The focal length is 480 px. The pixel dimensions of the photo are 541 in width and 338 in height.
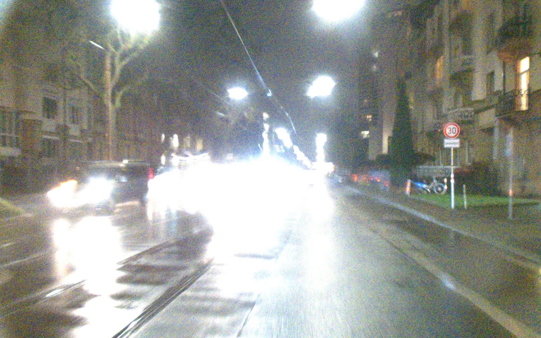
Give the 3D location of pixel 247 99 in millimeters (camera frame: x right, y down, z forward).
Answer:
(-2668, -7500, 53856)

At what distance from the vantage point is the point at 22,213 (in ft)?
56.6

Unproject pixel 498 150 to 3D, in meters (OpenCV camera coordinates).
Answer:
(13.51, -1.05, 27.90)

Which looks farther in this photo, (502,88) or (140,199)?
(502,88)

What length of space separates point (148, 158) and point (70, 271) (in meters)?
53.6

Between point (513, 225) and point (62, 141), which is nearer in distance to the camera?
point (513, 225)

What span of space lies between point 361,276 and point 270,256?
6.38 feet

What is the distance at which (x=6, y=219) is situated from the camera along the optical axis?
54.2 ft

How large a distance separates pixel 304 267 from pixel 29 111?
32.7 m

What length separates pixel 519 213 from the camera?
14.9 metres

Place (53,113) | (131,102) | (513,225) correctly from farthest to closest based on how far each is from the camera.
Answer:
1. (131,102)
2. (53,113)
3. (513,225)

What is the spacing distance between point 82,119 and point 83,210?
2879cm

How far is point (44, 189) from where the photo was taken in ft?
89.4

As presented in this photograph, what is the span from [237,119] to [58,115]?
64.8ft

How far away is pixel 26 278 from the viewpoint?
6843mm

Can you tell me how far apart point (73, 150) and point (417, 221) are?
104ft

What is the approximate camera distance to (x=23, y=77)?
112 feet

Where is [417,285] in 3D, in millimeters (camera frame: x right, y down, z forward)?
(2141, 1620, 6906)

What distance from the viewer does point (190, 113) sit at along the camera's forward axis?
38.6 m

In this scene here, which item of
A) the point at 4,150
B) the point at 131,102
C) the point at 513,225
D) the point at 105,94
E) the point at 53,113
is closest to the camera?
the point at 513,225

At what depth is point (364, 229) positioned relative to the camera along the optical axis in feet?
43.2

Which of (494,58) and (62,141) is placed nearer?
(494,58)

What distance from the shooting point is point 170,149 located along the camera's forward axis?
244ft
